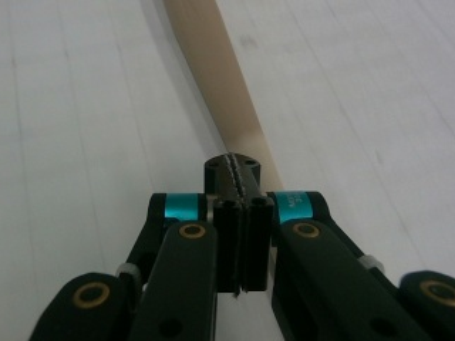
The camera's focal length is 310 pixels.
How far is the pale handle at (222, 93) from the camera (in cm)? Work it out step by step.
Real size ≈ 2.1 cm
Edges: (205, 100), (247, 85)
Size in pixels = √((247 - 205)² + (100 - 85)²) = 45 px
Depth = focal length · real size / size in pixels = 310 · 2.1 / 45 = 14.5 cm
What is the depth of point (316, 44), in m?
0.159
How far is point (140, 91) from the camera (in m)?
0.140
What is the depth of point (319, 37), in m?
0.162
